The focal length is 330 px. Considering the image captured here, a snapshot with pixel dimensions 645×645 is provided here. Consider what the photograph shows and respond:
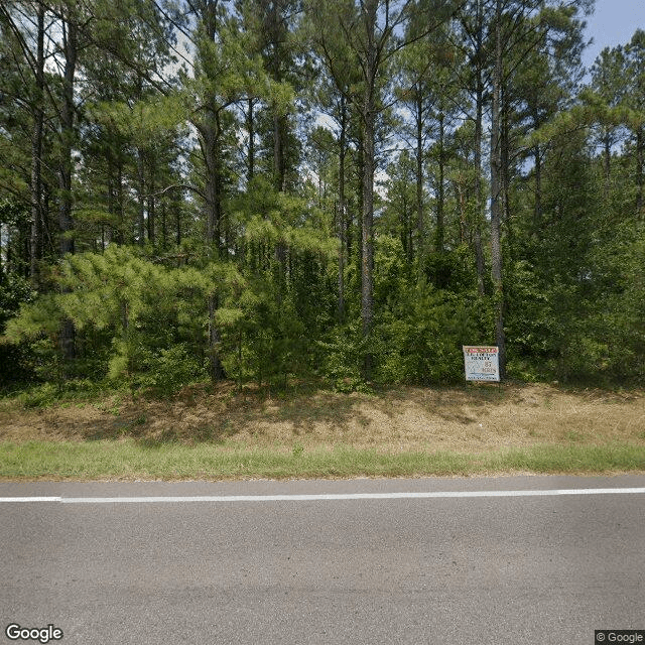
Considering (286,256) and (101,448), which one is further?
(286,256)

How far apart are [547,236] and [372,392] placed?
38.2ft

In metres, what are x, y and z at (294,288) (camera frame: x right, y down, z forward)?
(-1.30, -1.59, 15.66)

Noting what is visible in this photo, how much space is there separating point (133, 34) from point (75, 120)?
10.9 feet

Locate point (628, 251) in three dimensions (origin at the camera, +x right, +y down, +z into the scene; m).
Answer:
(9.80, -2.28, 10.68)

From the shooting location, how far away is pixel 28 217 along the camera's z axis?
12555 mm

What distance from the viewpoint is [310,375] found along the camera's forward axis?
33.1 feet

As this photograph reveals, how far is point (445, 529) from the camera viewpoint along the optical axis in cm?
333

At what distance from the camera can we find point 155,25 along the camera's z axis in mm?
7895

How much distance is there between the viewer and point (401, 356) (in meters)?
9.82

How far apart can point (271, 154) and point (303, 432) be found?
14.1m

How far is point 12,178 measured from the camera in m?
8.90

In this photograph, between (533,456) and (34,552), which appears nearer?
(34,552)

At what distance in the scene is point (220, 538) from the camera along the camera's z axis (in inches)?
126

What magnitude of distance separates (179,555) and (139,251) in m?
6.44

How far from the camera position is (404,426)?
716 cm

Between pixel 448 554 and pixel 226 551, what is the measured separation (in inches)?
78.8

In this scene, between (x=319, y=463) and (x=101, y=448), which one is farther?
(x=101, y=448)

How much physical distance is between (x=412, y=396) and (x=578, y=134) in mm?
10761

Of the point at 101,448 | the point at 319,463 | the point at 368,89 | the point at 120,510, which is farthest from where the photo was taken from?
the point at 368,89

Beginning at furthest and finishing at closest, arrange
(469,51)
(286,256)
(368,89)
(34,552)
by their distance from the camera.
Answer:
(286,256), (469,51), (368,89), (34,552)

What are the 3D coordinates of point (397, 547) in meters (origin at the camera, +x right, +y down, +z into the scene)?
(0.69, 2.08, 3.07)

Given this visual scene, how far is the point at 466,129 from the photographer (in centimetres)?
1675
